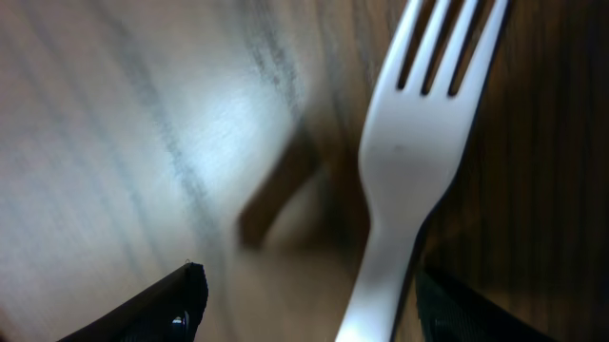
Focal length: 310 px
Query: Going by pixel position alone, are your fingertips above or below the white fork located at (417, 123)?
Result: The fingertips appear below the white fork located at (417, 123) in the frame.
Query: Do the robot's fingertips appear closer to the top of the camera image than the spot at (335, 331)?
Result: Yes.
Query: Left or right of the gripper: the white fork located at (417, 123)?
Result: I'd say right.
